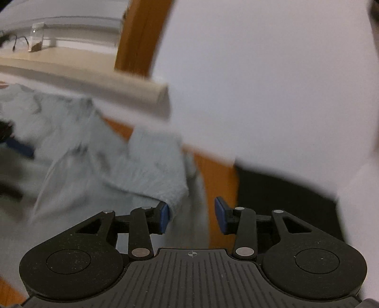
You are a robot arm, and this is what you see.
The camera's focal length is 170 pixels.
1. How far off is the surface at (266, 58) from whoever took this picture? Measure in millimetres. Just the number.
254
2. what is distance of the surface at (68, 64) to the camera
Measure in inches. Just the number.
10.7
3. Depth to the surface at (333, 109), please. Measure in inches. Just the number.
11.0
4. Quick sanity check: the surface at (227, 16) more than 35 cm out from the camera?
no
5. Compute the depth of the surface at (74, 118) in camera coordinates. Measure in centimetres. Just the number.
30.3
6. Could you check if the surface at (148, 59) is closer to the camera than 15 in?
yes
